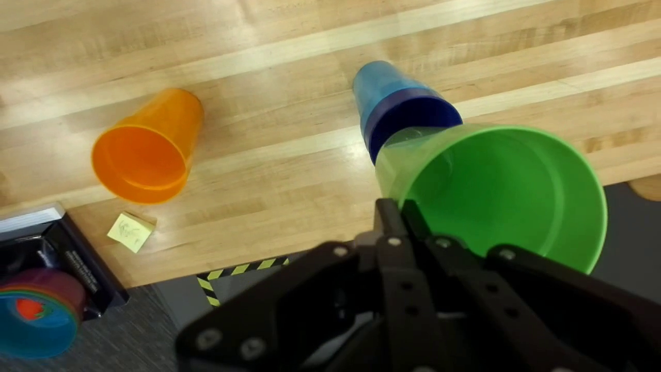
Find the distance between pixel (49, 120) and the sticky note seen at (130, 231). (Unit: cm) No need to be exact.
approximately 18 centimeters
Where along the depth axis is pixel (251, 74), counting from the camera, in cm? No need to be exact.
approximately 48 centimeters
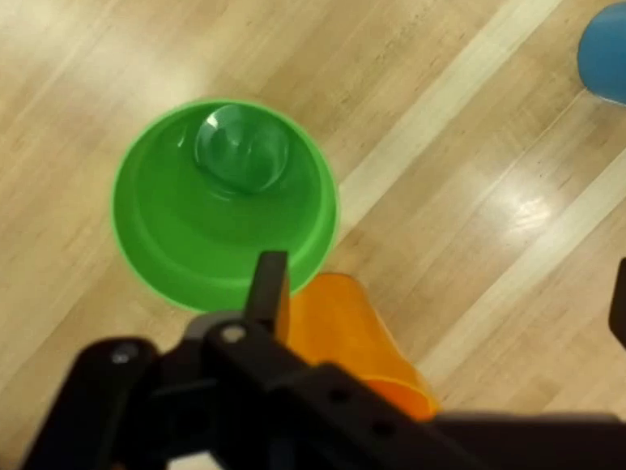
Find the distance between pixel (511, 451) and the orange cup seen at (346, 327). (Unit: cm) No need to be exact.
approximately 23 centimeters
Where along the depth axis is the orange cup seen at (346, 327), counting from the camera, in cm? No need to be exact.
approximately 31 centimeters
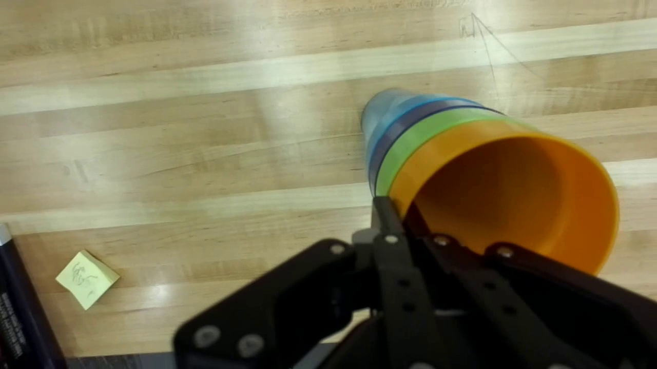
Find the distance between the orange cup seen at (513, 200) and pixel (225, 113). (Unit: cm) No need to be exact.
approximately 28 centimeters
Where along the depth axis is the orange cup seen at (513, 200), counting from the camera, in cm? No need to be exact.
approximately 21 centimeters
